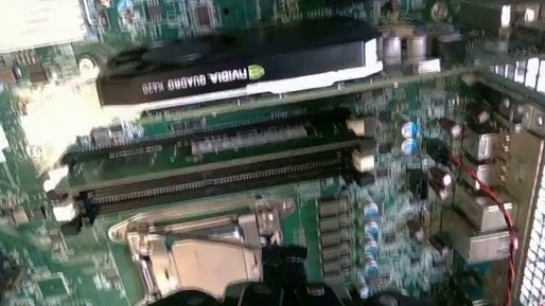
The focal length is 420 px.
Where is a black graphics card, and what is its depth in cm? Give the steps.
Pixel: (309, 54)
Edges: (98, 86), (375, 44)
Span in pixels = √((375 - 98)² + (86 - 44)²) = 280 px
Physical span ≈ 8.7 cm
Distance from the camera = focal length × physical span / span in pixels = 420 × 8.7 / 280 = 13.0 cm
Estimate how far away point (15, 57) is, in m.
0.186
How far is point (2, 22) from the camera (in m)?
0.171
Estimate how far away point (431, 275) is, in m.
0.267
